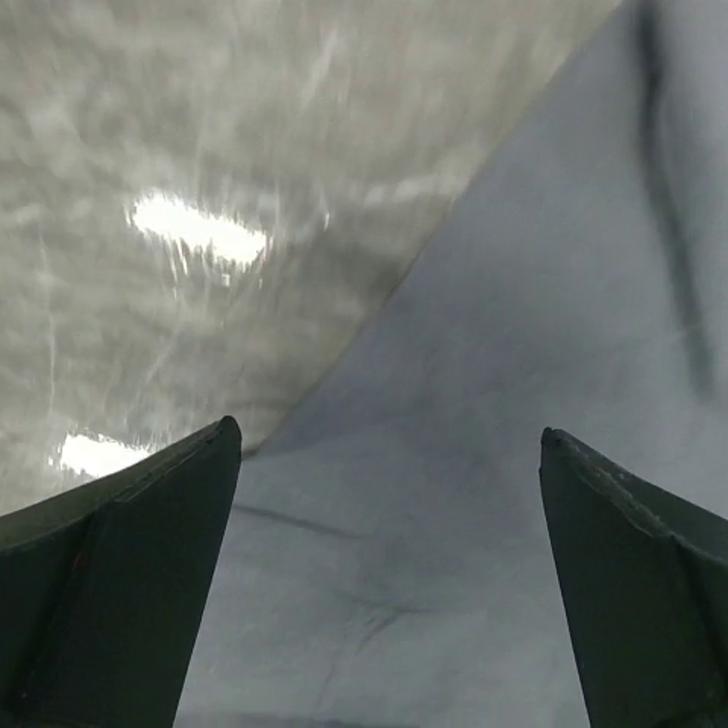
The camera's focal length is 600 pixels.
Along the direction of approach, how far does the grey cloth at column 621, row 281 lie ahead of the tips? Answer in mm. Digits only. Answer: 89
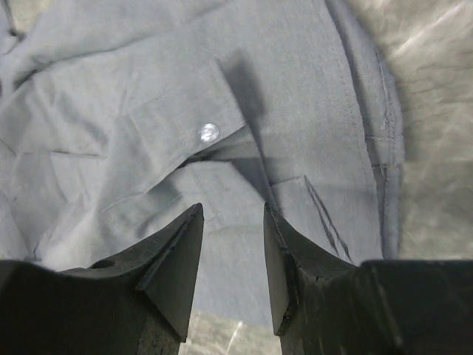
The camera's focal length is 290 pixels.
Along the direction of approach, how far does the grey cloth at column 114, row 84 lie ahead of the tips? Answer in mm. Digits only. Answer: 156
